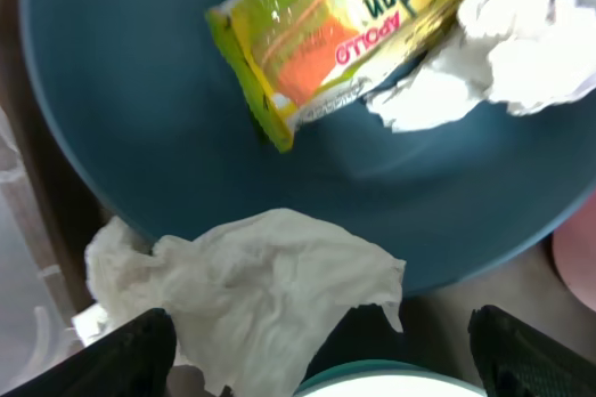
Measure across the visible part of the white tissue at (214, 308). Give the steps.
True span ≈ 8.0 cm
Edges: (108, 314), (401, 298)
Span in the image = √((401 - 108)² + (314 - 298)²) = 293 px
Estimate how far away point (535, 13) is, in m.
0.116
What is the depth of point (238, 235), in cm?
9.5
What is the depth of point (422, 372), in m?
0.104
